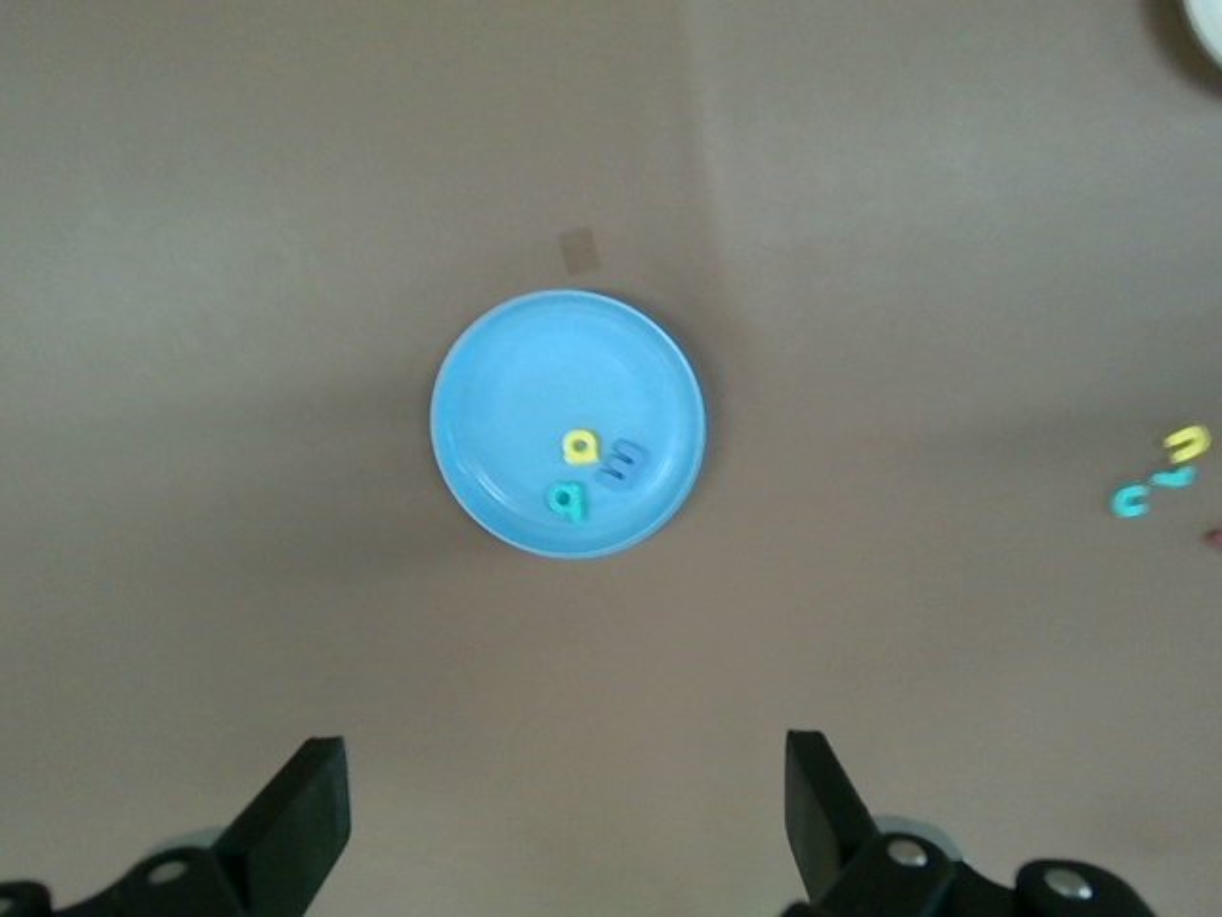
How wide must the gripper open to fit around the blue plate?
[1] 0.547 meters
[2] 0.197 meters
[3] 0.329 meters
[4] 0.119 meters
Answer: 2
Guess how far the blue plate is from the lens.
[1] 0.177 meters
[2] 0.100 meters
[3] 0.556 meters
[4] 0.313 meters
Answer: 3
